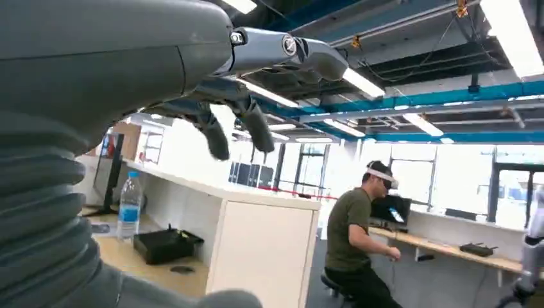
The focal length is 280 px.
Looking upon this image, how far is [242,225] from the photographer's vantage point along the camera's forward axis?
1.313ft

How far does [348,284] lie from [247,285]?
1457 mm

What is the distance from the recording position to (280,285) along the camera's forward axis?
1.432 feet

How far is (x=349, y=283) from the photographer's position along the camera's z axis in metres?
1.65

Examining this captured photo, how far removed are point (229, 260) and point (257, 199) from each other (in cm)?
9.5

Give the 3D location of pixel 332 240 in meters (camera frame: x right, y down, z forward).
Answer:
(0.353, 0.530, 1.723)

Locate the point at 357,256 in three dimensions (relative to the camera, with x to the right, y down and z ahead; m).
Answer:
(0.490, 0.610, 1.652)

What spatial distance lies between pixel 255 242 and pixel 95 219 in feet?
3.23

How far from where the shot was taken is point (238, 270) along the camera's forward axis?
39.9 centimetres

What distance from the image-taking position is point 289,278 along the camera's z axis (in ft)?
1.47

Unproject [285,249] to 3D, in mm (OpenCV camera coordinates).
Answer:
(15, 151, 444)

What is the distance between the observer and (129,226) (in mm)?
883

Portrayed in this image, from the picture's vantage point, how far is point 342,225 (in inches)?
65.97

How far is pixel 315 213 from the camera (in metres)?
0.48

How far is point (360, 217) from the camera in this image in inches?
62.91
